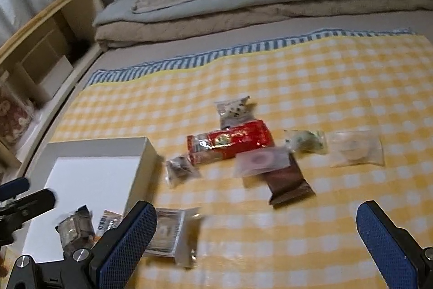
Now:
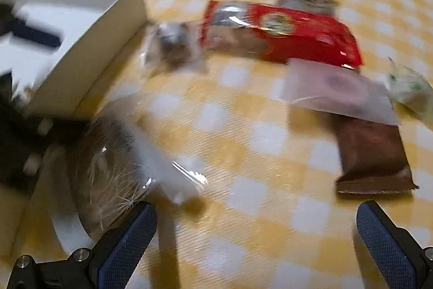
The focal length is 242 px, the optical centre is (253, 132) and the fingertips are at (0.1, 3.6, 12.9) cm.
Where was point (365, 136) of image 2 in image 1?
[277, 176]
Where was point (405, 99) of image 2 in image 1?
[295, 149]
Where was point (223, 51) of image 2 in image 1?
[204, 162]
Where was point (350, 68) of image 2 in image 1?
[264, 146]
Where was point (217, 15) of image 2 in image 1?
[194, 146]
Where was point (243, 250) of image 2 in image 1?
[240, 244]
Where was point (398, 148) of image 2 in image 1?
[298, 174]
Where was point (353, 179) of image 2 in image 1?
[277, 197]
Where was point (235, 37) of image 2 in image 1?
[207, 153]
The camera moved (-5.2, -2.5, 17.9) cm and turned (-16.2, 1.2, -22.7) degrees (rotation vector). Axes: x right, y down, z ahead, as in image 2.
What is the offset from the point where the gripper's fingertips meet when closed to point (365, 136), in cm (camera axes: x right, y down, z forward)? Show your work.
Match in image 1: (277, 176)
Lens distortion: too large to triangulate
Depth: about 13.5 cm
Right of the camera: about 6.8 cm
Down from the camera: about 0.2 cm
Offset = (right, down, depth) - fingertips = (6.8, 0.2, 13.5) - (0.1, 3.6, 12.9) = (6.7, -3.4, 0.6) cm
Would the fingertips close on that exact spot? no
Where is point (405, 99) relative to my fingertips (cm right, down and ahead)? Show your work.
Match in image 1: (295, 149)
Lens distortion: too large to triangulate
Depth: about 15.5 cm
Right of the camera: about 11.4 cm
Down from the camera: about -2.5 cm
Offset = (right, down, depth) - fingertips = (11.4, -2.5, 15.5) - (0.1, 3.6, 12.9) = (11.3, -6.1, 2.6) cm
Would the fingertips close on that exact spot? no
